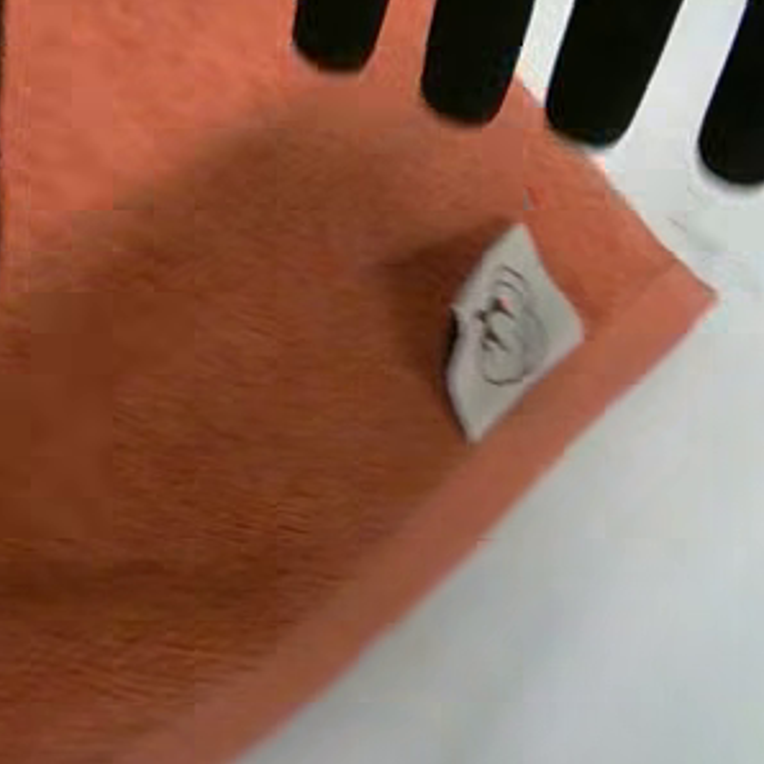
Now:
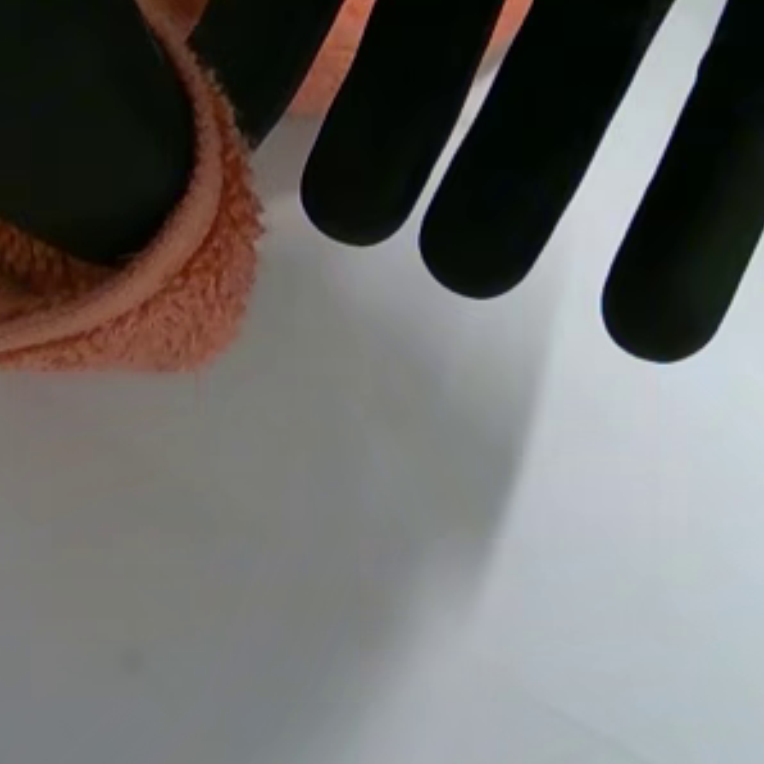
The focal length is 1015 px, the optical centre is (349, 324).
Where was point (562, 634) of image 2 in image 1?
[569, 720]
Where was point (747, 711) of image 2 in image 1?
out of view
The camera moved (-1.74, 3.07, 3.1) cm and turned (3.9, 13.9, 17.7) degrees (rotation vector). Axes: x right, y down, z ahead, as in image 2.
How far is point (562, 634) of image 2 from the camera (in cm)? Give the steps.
Same point in image 1: (569, 720)
Lens distortion: small
With the camera's turn undone = (569, 720) rotated by (-3.9, -13.9, -17.7) degrees = (444, 736)
Disparity in x = 444 - 562 = -118 px
Pixels from centre = 444 - 349 = 95 px
Depth = (focal length × move right - pixels from centre × move ahead) / disparity = (1015 × (-1.74) - 95 × 3.1) / (-118) = (-1766.1 - 294.5) / (-118) = -2060.6 / (-118) = 17.5 cm
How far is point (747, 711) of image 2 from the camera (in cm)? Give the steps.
Same point in image 1: out of view, so can't triangulate
Depth ≈ 18.8 cm
